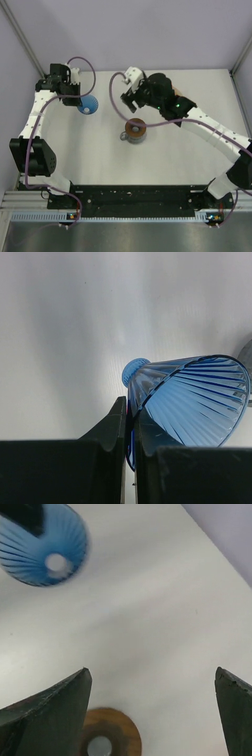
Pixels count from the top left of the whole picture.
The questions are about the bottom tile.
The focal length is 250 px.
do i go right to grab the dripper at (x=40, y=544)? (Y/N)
N
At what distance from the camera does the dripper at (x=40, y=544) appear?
about 11.0 inches
